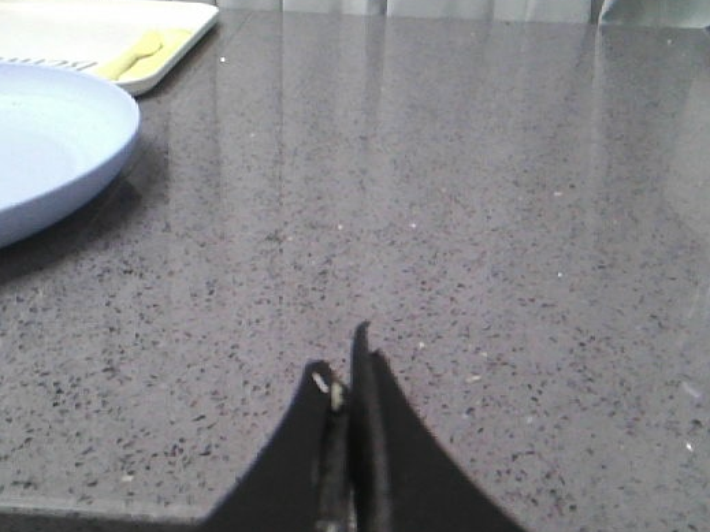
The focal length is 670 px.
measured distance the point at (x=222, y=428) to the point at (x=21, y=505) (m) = 0.056
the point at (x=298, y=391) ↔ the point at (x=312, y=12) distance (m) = 0.681
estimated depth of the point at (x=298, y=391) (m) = 0.101
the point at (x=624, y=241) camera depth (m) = 0.316
